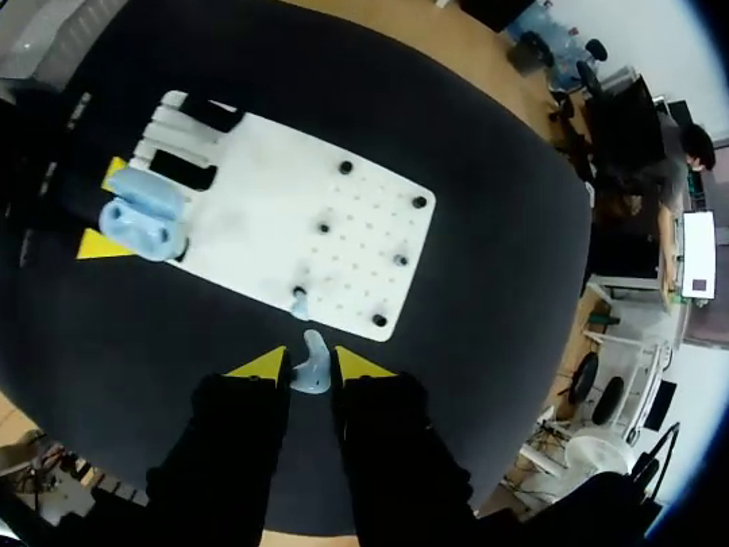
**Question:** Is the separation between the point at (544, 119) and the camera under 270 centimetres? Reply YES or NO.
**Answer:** YES

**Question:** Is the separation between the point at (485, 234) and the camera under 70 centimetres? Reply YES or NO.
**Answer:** YES

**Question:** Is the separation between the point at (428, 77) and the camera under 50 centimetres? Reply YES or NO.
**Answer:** YES

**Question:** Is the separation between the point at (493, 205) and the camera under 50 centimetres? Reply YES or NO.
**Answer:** YES

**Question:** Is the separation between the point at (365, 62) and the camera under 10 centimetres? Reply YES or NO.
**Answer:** NO

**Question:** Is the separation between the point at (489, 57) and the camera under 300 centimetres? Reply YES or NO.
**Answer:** YES

